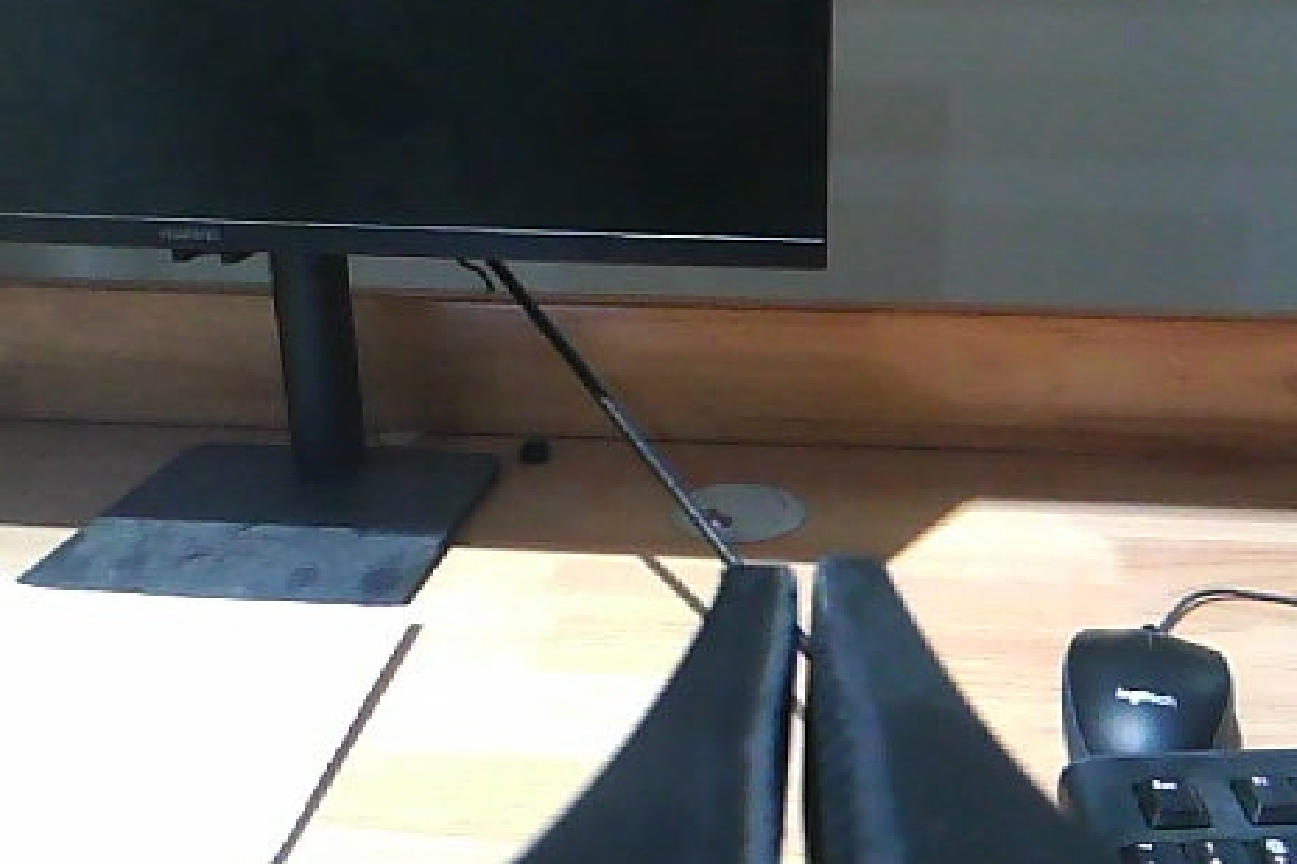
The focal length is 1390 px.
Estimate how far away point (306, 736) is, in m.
0.508
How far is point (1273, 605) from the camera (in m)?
0.605
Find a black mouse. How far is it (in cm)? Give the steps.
Position in the image: (1153, 686)
Endpoints: (1064, 697), (1231, 685)
Size in the image = sqrt((1231 - 1064)^2 + (697 - 685)^2) = 167 px
Real size ≈ 5.8 cm
Depth = focal length * real size / size in the image = 1390 * 5.8 / 167 = 48.3 cm
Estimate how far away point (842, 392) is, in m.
0.759
